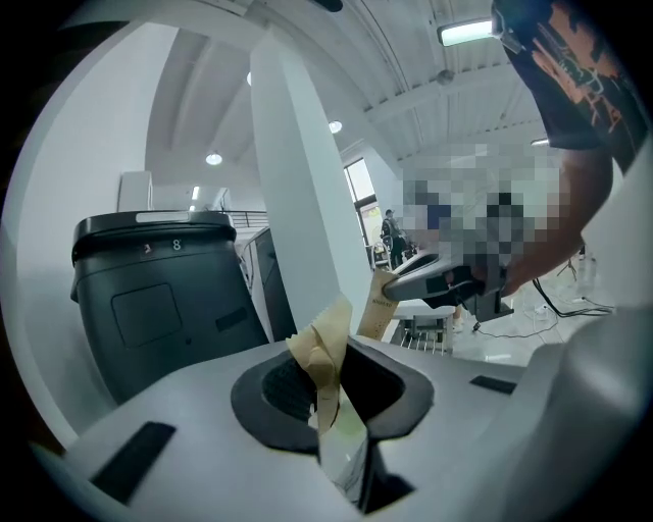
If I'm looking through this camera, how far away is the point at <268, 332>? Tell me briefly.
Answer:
The point at <268, 332> appears at a camera distance of 0.904 m.
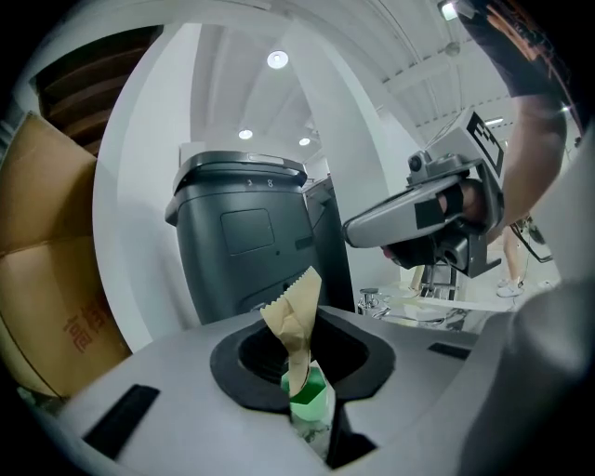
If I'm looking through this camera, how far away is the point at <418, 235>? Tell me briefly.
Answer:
The point at <418, 235> appears at a camera distance of 0.082 m.
